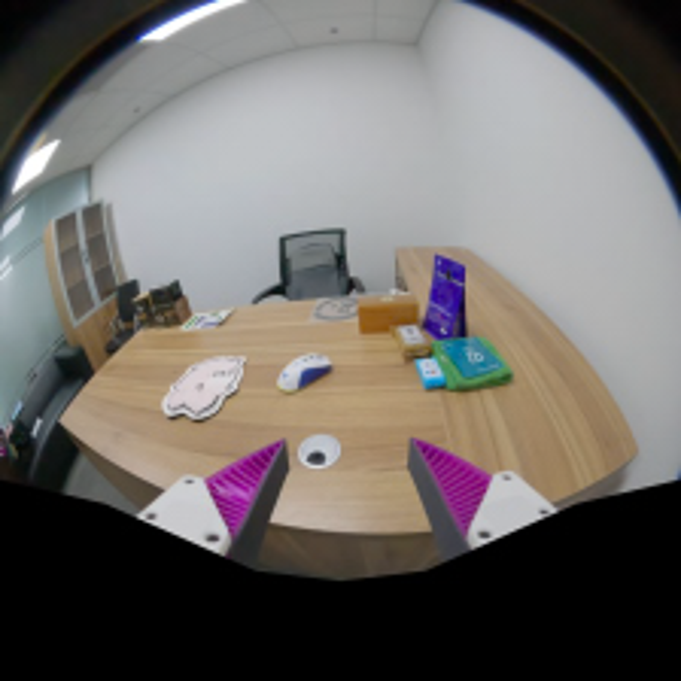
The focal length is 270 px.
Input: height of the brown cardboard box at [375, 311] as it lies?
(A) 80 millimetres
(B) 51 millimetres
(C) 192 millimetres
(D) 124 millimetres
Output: (A) 80 millimetres
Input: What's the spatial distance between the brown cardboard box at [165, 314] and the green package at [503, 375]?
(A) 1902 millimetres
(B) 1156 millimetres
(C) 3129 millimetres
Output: (B) 1156 millimetres
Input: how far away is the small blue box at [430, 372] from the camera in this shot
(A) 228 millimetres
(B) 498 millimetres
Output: (B) 498 millimetres
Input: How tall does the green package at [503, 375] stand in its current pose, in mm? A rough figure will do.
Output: 27 millimetres
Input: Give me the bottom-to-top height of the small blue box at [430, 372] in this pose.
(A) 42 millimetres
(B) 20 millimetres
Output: (B) 20 millimetres
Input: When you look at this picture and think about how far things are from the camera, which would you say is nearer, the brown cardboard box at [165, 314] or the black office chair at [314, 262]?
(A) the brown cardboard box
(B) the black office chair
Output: (A) the brown cardboard box
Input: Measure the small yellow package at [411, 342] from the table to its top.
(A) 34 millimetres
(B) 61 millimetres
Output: (A) 34 millimetres
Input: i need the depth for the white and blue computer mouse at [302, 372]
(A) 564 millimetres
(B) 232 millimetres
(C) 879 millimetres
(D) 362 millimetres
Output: (A) 564 millimetres
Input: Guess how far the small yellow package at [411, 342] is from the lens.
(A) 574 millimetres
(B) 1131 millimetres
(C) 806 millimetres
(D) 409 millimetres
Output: (A) 574 millimetres
